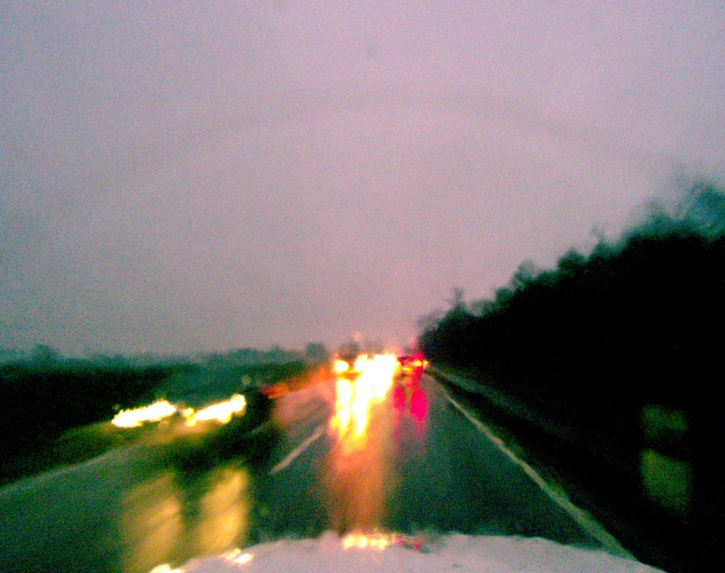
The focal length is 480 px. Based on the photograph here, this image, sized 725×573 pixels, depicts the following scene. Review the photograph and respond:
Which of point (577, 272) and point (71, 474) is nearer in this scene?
point (71, 474)

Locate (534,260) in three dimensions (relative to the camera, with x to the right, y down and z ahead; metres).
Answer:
(11.81, -1.78, 32.56)

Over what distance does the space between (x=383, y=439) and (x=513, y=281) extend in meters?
31.6

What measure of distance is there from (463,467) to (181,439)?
214 inches

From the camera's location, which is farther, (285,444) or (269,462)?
(285,444)

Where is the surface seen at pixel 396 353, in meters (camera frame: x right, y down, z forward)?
(1.79, 3.47, 24.55)

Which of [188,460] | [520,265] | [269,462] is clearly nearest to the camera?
[269,462]

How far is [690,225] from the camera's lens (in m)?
12.4

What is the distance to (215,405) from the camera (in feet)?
29.8

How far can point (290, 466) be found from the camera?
674 centimetres

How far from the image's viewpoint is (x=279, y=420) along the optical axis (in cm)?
1072

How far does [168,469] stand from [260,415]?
1873 millimetres

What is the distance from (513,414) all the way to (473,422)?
1.41 m

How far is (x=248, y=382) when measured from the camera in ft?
36.6

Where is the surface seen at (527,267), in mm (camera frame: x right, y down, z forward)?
(11431, -1317, 32725)

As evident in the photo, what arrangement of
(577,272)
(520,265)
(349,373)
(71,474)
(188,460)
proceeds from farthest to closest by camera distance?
(349,373) > (520,265) > (577,272) > (188,460) > (71,474)

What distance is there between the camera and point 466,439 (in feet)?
27.2

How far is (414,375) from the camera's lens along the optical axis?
2436 centimetres

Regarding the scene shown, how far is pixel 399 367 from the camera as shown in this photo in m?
24.5

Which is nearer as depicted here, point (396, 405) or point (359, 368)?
point (396, 405)

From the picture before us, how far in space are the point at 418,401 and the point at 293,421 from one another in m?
13.9

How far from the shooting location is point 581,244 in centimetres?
2446

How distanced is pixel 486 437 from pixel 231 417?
4856mm
